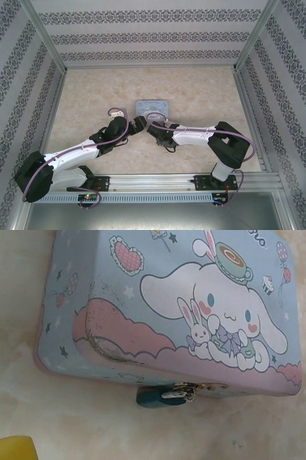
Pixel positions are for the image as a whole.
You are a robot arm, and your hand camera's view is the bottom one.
Operator: Say how the jaws should travel, in their own frame, to arrive at the tin seen at (182,238).
Robot: Should be 0.8 cm to the left, 4.4 cm up and 11.6 cm forward.
Operator: Please find the distance between the padlock seen at (165,396) and the gripper's fingertips.
Robot: Roughly 11.2 cm.
